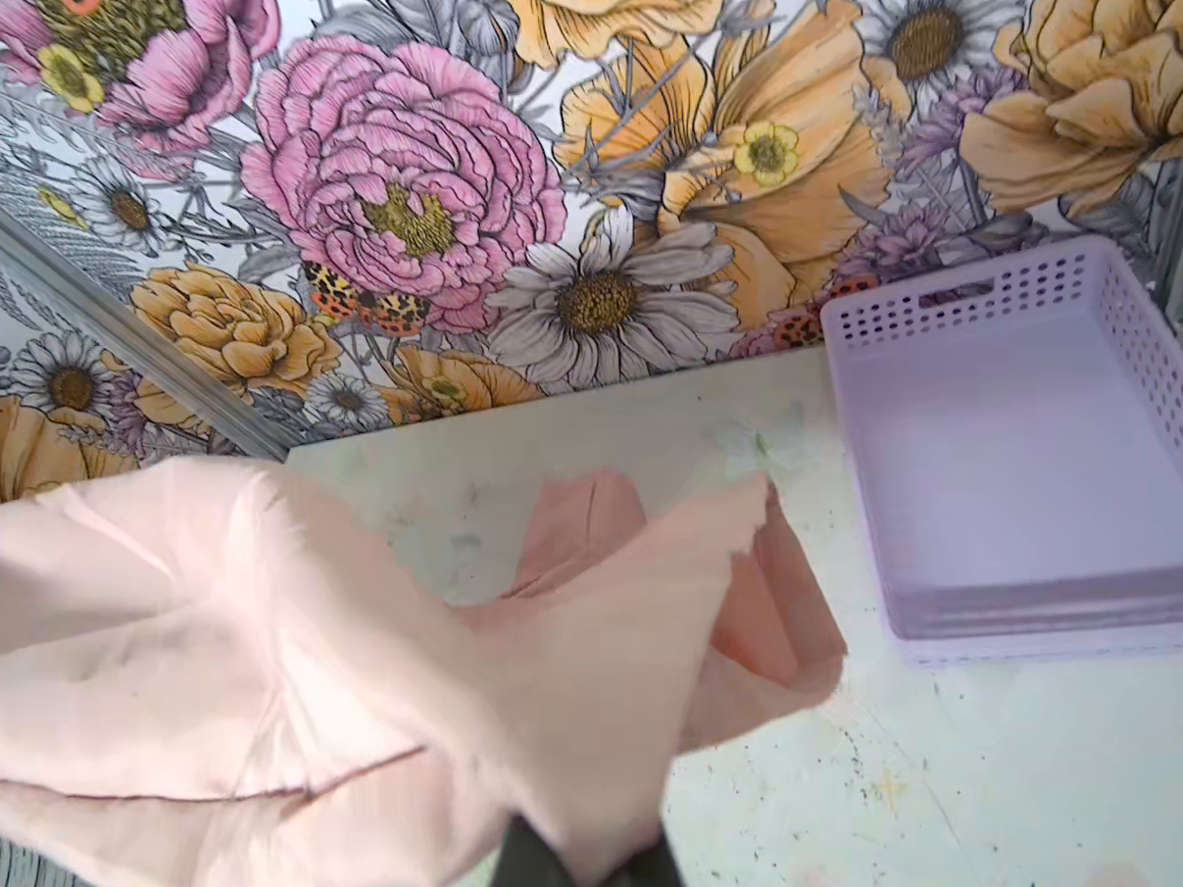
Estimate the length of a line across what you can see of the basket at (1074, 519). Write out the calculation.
Physical span ≈ 33.4 cm
Edge pixels: (1026, 251), (1119, 652)
Apparent span = √((1119 - 1026)² + (652 - 251)²) = 412 px
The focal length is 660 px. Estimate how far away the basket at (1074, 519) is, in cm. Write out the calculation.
Distance from the camera = focal length · physical span / apparent span = 660 · 33.4 / 412 = 53.5 cm
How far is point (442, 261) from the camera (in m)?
0.765
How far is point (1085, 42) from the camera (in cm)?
51.0
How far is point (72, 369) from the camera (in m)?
0.853
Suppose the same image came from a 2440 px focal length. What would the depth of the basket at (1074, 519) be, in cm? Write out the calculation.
Distance from the camera = focal length · physical span / apparent span = 2440 · 33.4 / 412 = 197.8 cm
